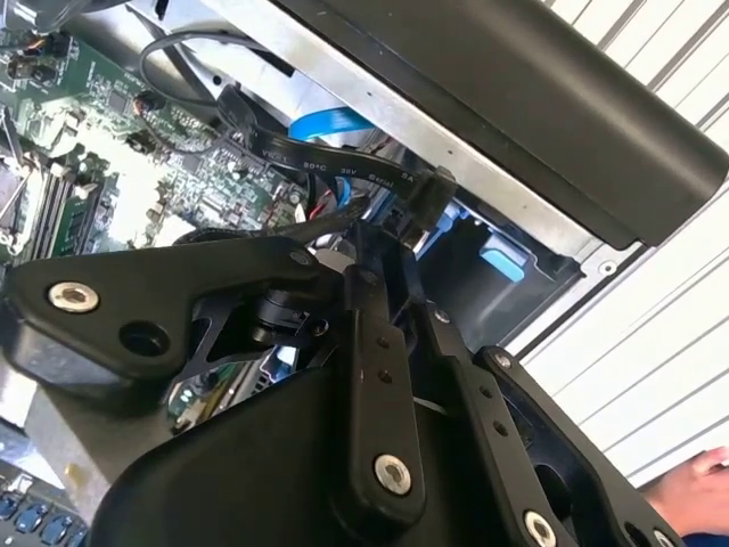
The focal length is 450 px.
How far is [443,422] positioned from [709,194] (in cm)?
10.5

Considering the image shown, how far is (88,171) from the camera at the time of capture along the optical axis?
1.045 ft

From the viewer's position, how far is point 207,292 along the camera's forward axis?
0.087 m

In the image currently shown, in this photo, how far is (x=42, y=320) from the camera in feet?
0.210

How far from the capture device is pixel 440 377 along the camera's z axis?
101mm

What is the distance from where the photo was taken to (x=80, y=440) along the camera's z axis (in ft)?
0.207

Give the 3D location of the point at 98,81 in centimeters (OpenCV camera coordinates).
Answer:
(-17.2, -12.3, 29.0)

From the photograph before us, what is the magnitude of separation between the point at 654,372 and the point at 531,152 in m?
0.305

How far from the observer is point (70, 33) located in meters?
0.280

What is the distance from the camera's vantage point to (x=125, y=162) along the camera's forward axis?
1.026 ft

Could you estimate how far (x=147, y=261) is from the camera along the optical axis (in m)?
0.085

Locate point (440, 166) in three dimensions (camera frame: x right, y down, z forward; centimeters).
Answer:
(2.1, -2.9, 12.5)

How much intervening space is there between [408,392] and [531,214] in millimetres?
79

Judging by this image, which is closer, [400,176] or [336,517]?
[336,517]

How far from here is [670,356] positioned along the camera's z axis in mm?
338

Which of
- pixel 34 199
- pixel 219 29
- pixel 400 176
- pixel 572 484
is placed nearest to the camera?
pixel 572 484

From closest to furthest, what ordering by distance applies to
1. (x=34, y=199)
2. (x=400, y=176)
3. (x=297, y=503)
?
(x=297, y=503)
(x=400, y=176)
(x=34, y=199)

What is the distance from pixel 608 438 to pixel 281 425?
0.403 m

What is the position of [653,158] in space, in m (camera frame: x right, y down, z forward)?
(0.081, -0.032, 0.125)

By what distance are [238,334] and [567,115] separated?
10.4cm

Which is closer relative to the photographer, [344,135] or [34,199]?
[344,135]

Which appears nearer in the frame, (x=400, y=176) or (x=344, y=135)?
(x=400, y=176)

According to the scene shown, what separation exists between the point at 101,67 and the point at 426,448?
0.316 m
